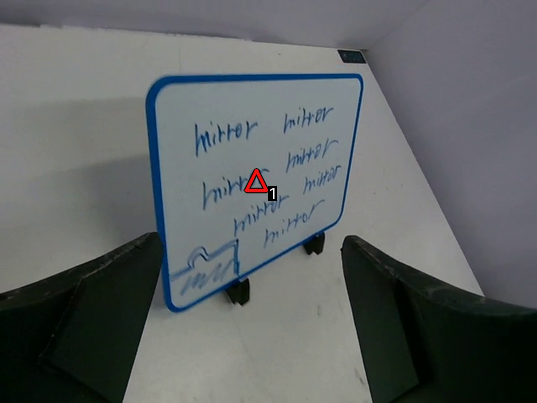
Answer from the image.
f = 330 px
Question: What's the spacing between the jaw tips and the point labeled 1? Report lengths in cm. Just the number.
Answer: 19.0

